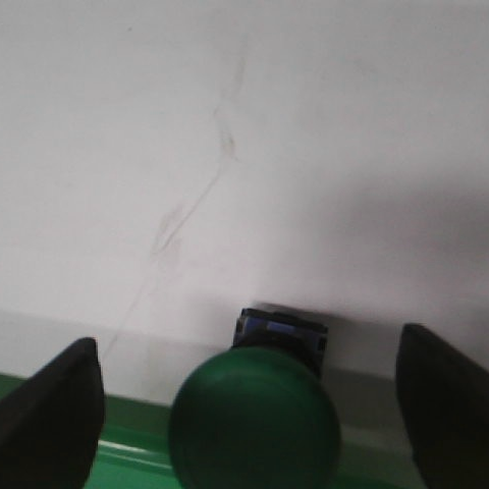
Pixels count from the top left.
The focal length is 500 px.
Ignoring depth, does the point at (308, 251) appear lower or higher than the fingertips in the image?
higher
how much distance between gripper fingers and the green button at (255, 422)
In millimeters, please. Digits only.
11
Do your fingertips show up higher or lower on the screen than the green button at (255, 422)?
higher
